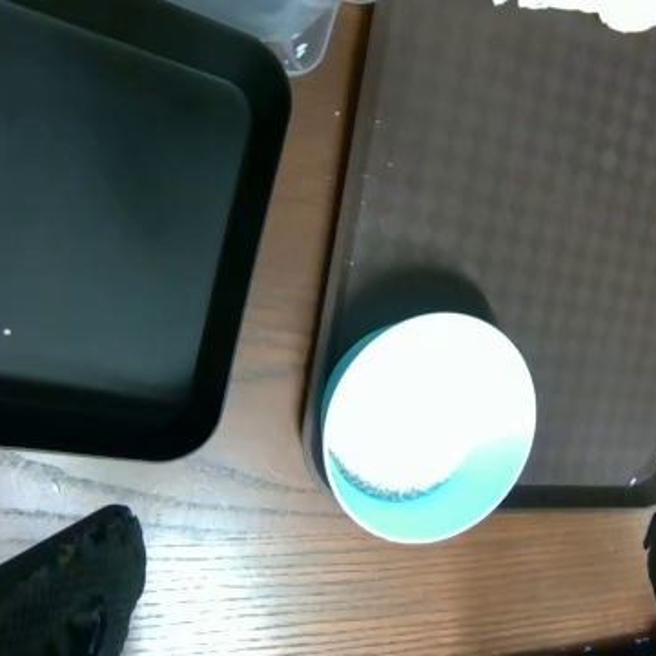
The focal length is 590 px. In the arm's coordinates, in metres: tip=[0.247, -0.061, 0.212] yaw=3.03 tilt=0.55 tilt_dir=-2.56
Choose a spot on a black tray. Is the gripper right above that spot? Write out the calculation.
Black tray: pixel (44, 157)
Going straight down, the gripper lands at: (206, 350)
Offset right in the image ≈ -0.065 m
Offset up in the image ≈ 0.087 m
Image right, in the arm's axes = (cos(yaw), sin(yaw)) = (cos(3.03), sin(3.03)) = (-0.994, 0.111)
Image up, in the arm's axes = (-sin(yaw), cos(yaw)) = (-0.111, -0.994)
Move = offset right × image right + offset up × image up = -0.065 × (-0.994, 0.111) + 0.087 × (-0.111, -0.994) = (0.055, -0.094) m
Target = tip + move = (0.247, -0.061) + (0.055, -0.094) = (0.302, -0.155) m
Length of the move = √(0.055² + (-0.094)²) = 0.109 m
Lined up (within 0.02 m)? 0.109 ≥ 0.02, so no
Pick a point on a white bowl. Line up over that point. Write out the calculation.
White bowl: pixel (429, 403)
Going straight down, the gripper lands at: (206, 350)
Offset right in the image ≈ 0.119 m
Offset up in the image ≈ -0.036 m
Image right, in the arm's axes = (cos(yaw), sin(yaw)) = (cos(3.03), sin(3.03)) = (-0.994, 0.111)
Image up, in the arm's axes = (-sin(yaw), cos(yaw)) = (-0.111, -0.994)
Move = offset right × image right + offset up × image up = 0.119 × (-0.994, 0.111) + (-0.036) × (-0.111, -0.994) = (-0.114, 0.049) m
Target = tip + move = (0.247, -0.061) + (-0.114, 0.049) = (0.133, -0.012) m
Length of the move = √((-0.114)² + 0.049²) = 0.124 m
Lined up to begin with (within 0.02 m)? 0.124 ≥ 0.02, so no
